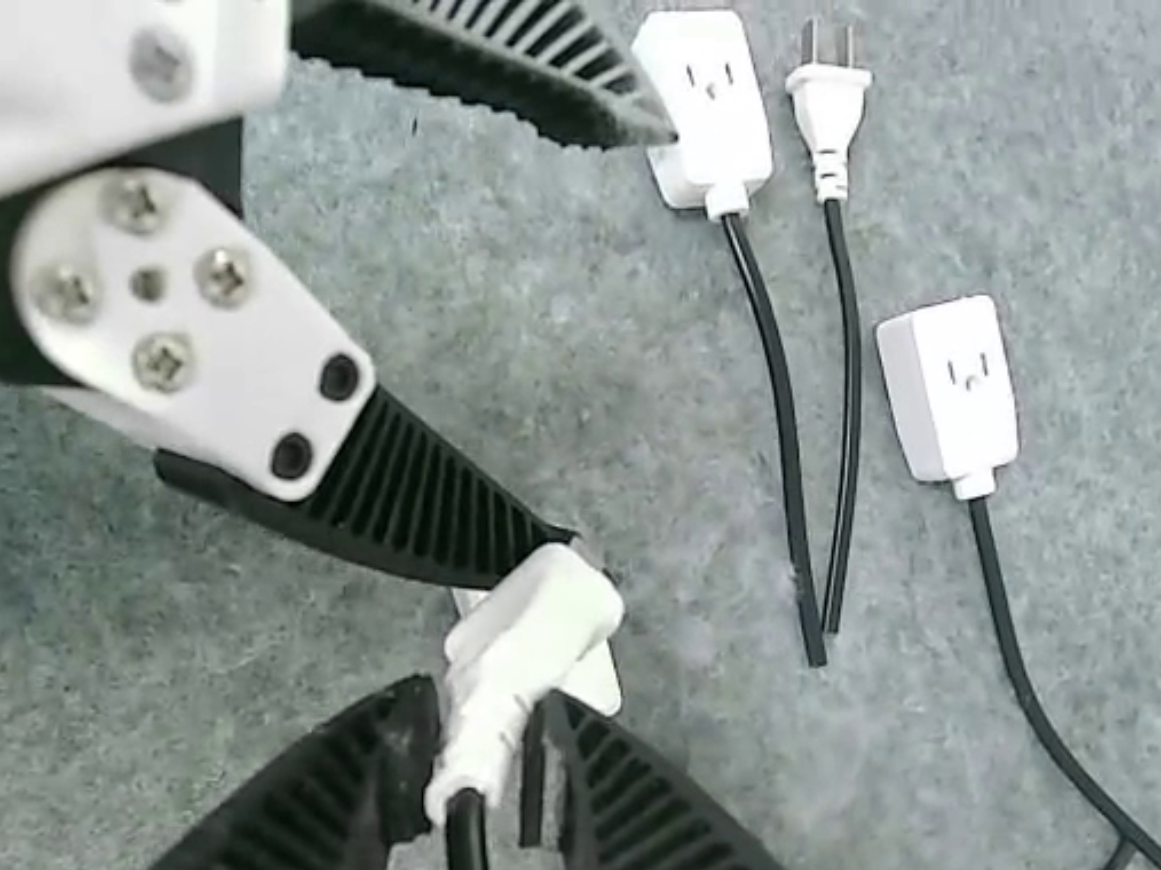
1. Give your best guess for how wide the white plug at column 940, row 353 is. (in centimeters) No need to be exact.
3 centimeters
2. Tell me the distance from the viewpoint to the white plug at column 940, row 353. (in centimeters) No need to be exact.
29 centimeters
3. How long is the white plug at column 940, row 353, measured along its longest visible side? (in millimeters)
54 millimeters
